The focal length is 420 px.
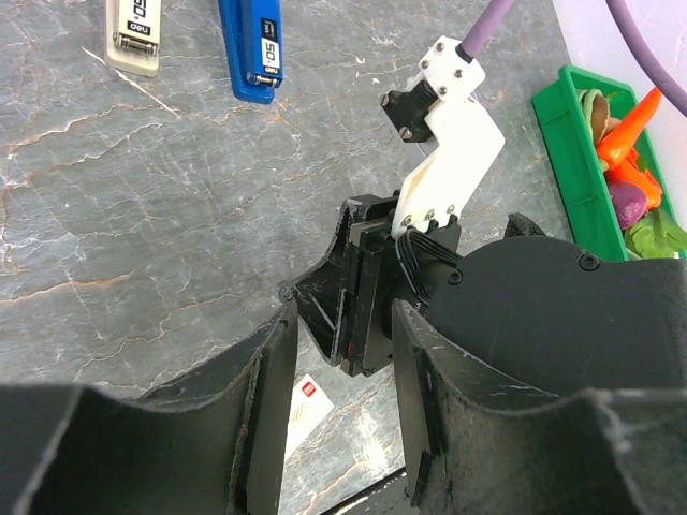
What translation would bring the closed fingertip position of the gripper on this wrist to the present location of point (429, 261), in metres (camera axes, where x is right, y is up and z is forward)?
(0.042, 0.018, 0.059)

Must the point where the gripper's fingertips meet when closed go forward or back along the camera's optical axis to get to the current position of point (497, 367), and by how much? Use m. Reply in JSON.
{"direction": "back", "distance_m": 0.037}

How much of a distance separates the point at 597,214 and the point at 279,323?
1.843 feet

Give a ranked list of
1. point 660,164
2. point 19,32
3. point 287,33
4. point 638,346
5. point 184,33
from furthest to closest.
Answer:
point 660,164
point 287,33
point 184,33
point 19,32
point 638,346

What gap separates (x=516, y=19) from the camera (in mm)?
649

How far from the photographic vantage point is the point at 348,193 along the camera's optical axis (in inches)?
14.51

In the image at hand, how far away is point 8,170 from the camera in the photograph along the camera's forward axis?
230 millimetres

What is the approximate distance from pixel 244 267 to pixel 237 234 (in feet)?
0.08

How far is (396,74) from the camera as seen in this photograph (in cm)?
44.5

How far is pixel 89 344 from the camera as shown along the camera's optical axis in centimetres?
23.3

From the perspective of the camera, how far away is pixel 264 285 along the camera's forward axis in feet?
0.99

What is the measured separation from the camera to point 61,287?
0.23 metres

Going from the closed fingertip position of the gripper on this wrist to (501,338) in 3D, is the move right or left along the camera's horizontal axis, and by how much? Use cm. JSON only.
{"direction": "right", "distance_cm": 4.3}

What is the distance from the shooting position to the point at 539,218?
55.1cm

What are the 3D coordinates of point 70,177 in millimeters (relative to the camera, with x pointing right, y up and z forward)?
(-166, 48, 246)

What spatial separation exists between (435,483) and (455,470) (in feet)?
0.05

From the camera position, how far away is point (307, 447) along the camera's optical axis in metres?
0.29

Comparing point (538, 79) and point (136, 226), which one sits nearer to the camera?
point (136, 226)

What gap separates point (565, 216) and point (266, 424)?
0.60 metres

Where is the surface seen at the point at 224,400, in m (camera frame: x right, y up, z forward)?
(-0.020, -0.023, 0.067)

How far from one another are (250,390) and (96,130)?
25.2 centimetres

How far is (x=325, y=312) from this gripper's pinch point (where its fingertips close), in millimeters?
116

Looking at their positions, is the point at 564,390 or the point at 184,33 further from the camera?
the point at 184,33

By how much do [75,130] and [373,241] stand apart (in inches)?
7.85

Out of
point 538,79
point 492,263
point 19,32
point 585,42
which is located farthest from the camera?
point 585,42

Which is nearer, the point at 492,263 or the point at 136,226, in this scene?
the point at 492,263

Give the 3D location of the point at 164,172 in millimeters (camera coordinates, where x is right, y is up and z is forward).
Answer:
(-124, 58, 279)
